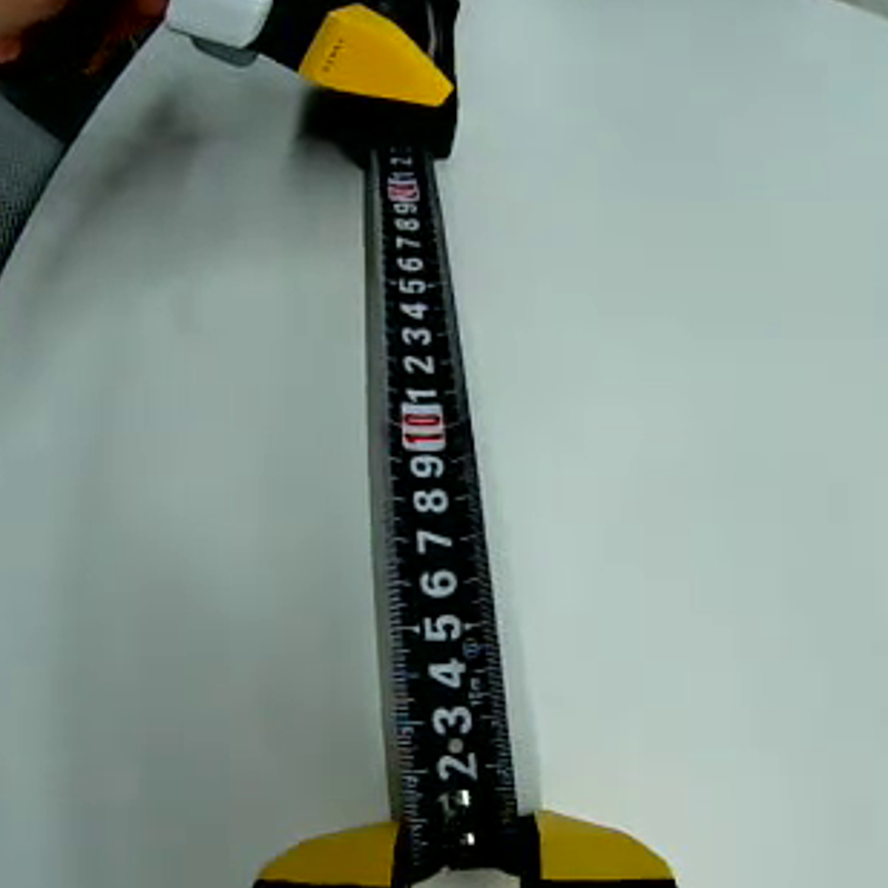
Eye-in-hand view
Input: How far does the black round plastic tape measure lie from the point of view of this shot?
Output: approx. 0.107 m
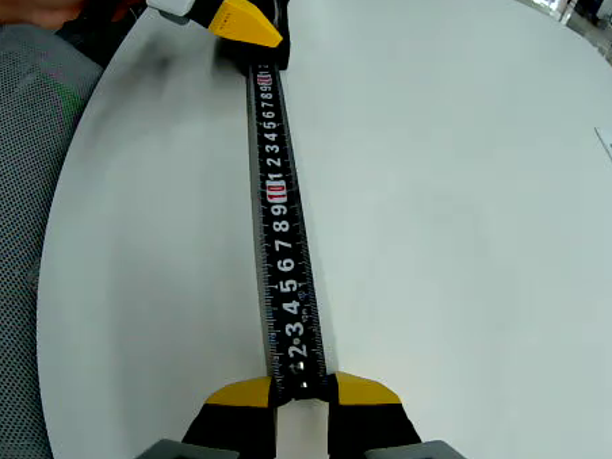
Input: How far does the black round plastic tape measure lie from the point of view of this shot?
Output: approx. 0.116 m
